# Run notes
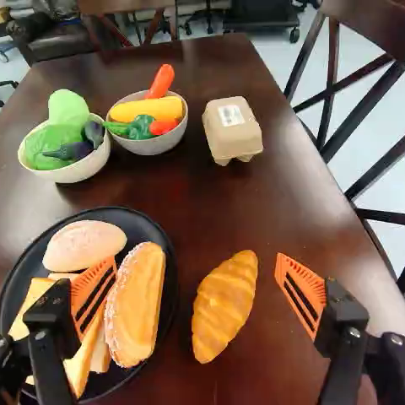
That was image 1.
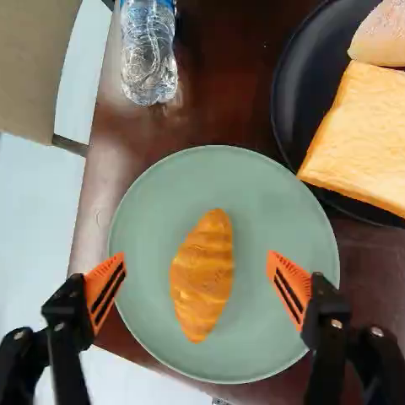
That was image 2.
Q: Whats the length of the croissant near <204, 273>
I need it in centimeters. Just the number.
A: 13.0
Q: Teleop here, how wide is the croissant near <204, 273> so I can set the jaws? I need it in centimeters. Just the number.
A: 6.6
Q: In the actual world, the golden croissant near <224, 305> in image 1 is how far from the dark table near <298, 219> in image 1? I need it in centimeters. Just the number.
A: 19.2
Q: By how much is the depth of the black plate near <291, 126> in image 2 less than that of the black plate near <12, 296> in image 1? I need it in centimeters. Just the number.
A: 7.2
